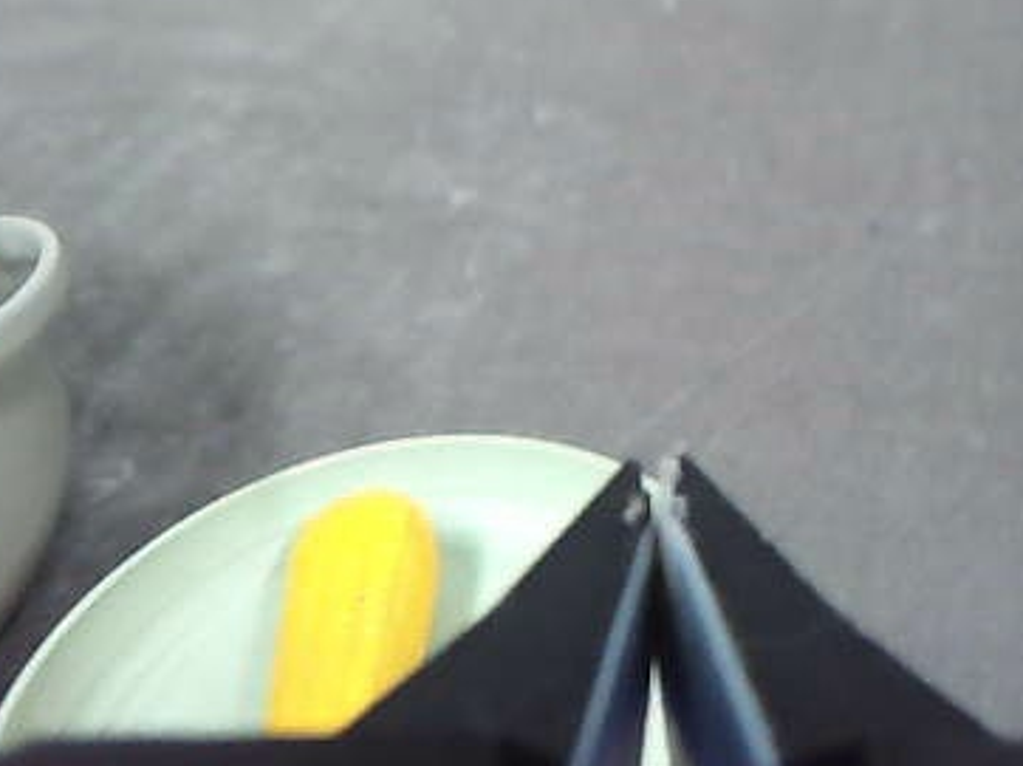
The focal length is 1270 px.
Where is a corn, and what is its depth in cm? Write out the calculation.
Position in the image: (354, 609)
Edge pixels: (279, 604), (434, 624)
Apparent size = √((434 - 279)² + (624 - 604)²) = 156 px
True size ≈ 4.1 cm
Depth = focal length · true size / apparent size = 1270 · 4.1 / 156 = 33.4 cm
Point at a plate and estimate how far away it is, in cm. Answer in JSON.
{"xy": [159, 631], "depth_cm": 36.6}
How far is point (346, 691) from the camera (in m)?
0.309
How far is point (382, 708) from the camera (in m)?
0.082
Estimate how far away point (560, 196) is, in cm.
58.2
